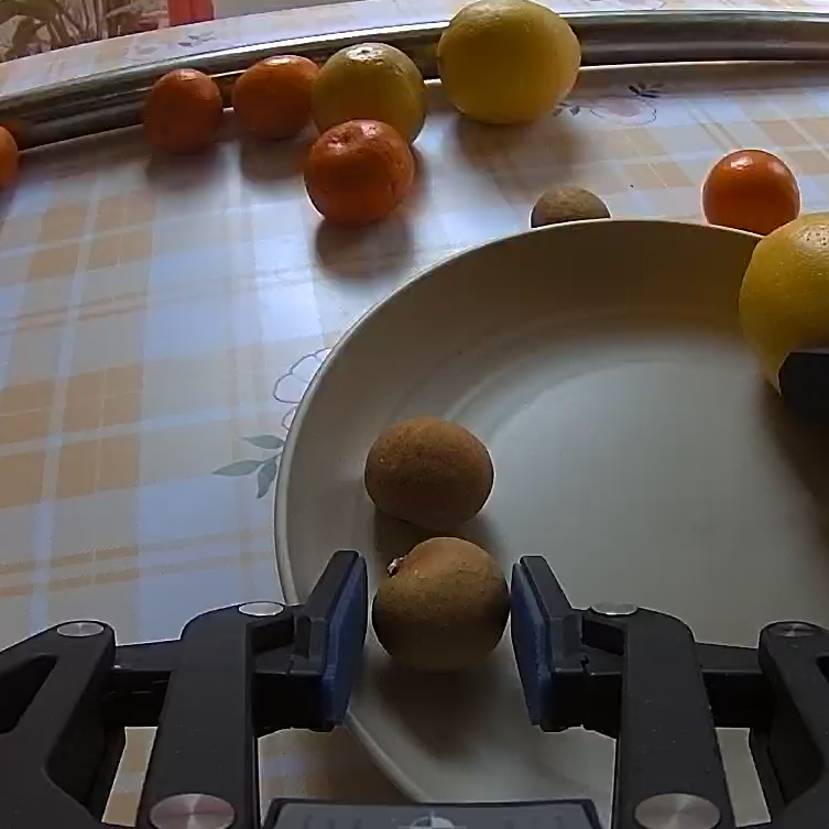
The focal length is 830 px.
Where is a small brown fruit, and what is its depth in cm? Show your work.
Position in the image: (568, 202)
Endpoints: (533, 209), (602, 199)
Apparent size = √((602 − 533)² + (209 − 199)²) = 70 px
True size ≈ 2.3 cm
Distance = focal length × true size / apparent size = 830 × 2.3 / 70 = 27.3 cm
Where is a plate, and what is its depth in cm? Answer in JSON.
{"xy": [647, 460], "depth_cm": 21.2}
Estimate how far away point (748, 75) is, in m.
0.391
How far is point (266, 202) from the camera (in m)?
0.307
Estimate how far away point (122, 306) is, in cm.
26.6
